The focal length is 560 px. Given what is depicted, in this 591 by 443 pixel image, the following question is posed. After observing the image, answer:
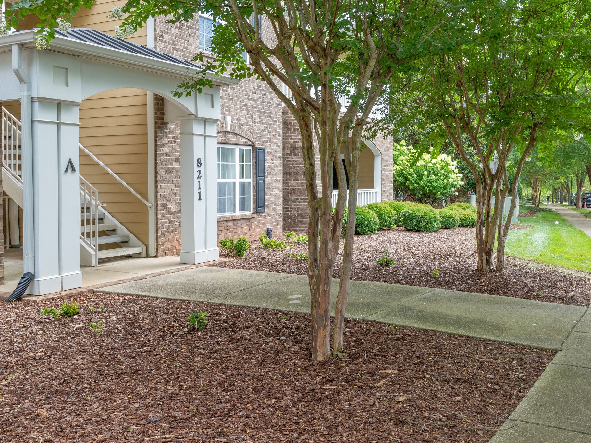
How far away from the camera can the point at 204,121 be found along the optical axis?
10370mm

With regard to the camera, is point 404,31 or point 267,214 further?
point 267,214

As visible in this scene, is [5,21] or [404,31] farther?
[5,21]

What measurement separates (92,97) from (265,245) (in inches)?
189

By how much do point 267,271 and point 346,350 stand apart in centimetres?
479

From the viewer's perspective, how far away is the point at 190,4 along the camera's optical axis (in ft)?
16.4

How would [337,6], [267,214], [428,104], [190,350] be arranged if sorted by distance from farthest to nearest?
1. [267,214]
2. [428,104]
3. [190,350]
4. [337,6]

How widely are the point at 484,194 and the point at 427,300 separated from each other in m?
2.81

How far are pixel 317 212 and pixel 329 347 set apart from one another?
1205 millimetres

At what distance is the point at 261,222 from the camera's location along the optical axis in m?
14.2

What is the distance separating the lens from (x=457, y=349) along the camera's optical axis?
5295 mm

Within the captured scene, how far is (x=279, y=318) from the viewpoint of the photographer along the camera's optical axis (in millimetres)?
6361

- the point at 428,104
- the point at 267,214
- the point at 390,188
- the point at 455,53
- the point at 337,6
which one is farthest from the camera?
the point at 390,188

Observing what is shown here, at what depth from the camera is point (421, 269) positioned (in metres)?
10.3

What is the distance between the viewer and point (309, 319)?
6.31 meters

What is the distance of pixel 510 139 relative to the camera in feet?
28.4

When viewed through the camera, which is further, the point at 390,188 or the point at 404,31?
the point at 390,188

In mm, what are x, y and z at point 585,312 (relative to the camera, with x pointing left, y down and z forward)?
(-3615, 1140, 6994)

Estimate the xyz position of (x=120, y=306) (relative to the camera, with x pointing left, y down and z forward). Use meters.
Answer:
(2.19, 1.07, 7.05)

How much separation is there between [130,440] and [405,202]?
17.5m

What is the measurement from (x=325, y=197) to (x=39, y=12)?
9.46ft

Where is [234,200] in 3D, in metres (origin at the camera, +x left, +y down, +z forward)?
(1.44, -0.49, 13.27)

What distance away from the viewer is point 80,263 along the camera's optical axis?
30.6 feet
